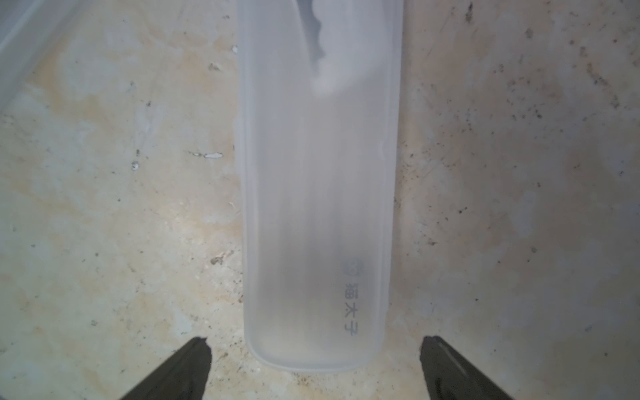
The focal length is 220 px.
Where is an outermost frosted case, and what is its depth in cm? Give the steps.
Pixel: (316, 140)
Endpoints: (241, 184), (394, 186)
Span in the image = √((394 - 241)² + (186 - 184)²) = 153 px
Actual span ≈ 8.5 cm
Depth = focal length × actual span / span in the image = 220 × 8.5 / 153 = 12.2 cm
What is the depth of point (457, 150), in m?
0.124
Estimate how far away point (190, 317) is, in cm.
13.2
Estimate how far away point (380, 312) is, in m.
0.132
